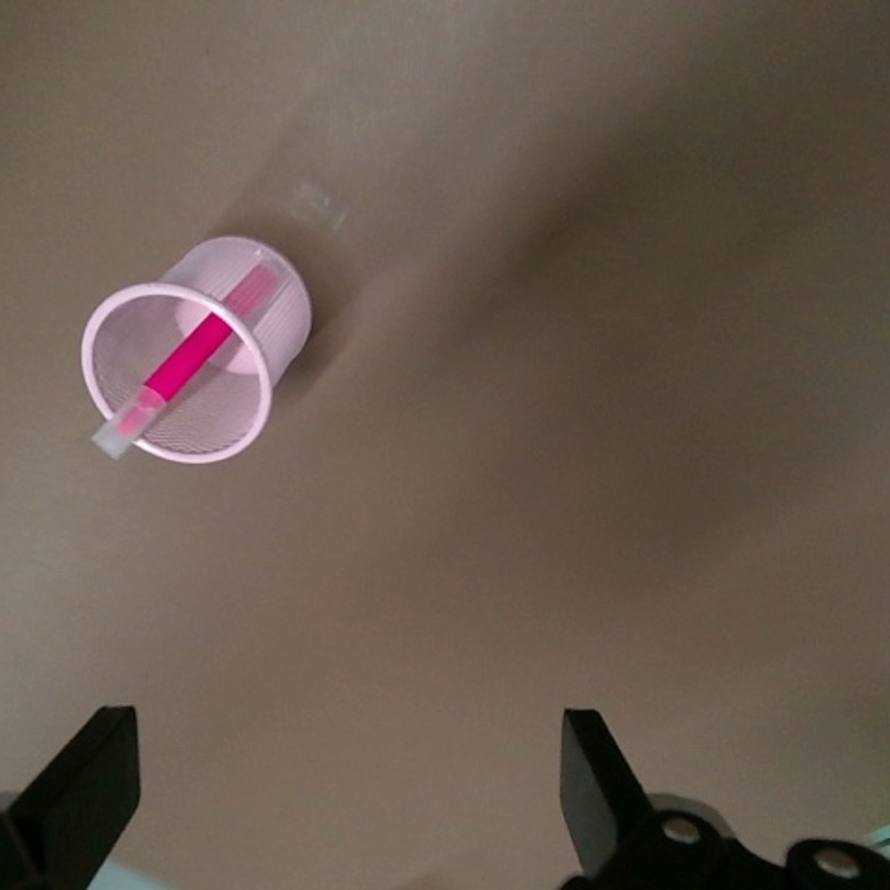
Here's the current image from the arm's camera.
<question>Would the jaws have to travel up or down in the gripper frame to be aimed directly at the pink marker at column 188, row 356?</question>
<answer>Up</answer>
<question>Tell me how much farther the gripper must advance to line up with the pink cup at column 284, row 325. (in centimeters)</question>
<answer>18.1 cm</answer>
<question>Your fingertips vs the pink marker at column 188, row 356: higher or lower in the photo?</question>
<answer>Lower</answer>
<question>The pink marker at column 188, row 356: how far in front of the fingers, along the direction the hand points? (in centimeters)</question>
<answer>18.0 cm</answer>
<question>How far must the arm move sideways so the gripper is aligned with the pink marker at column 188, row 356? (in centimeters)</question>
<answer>Left 8.8 cm</answer>
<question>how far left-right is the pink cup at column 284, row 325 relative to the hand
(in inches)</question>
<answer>Left 1.7 in</answer>
